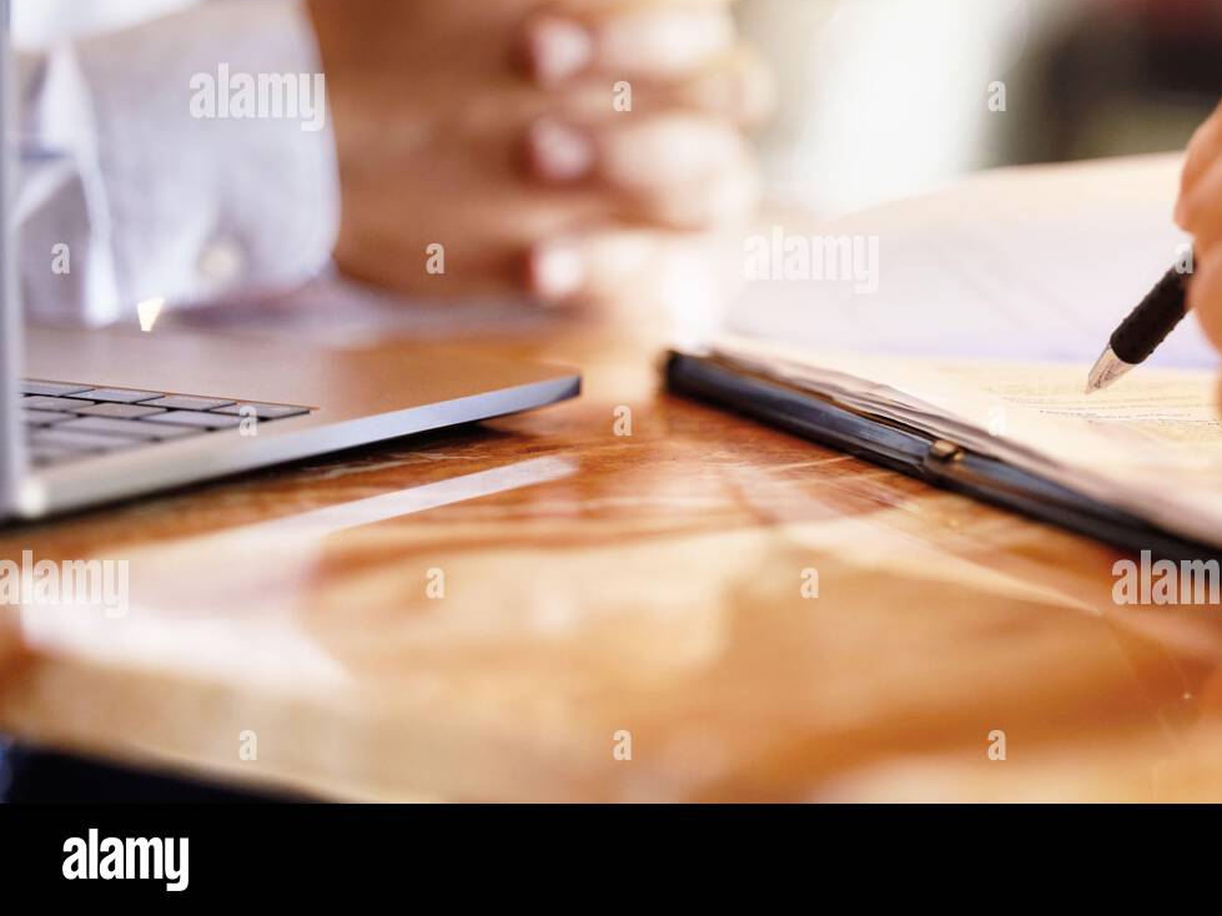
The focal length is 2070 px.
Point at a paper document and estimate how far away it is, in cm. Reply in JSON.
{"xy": [1107, 442], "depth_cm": 50.1}
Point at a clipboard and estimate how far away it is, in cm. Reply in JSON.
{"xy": [1137, 532], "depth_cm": 45.2}
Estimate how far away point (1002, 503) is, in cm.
49.9
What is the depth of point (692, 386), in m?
0.65
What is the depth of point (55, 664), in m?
0.41
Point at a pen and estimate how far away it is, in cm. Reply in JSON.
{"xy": [1145, 327], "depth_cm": 56.2}
